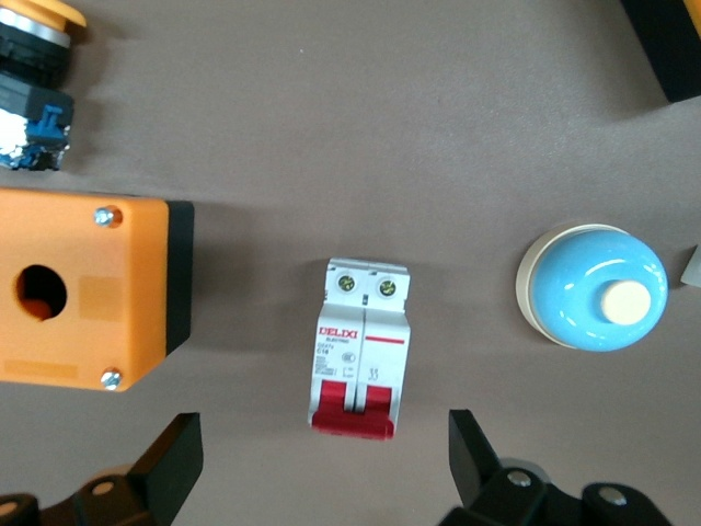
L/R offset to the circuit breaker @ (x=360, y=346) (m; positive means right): +0.014
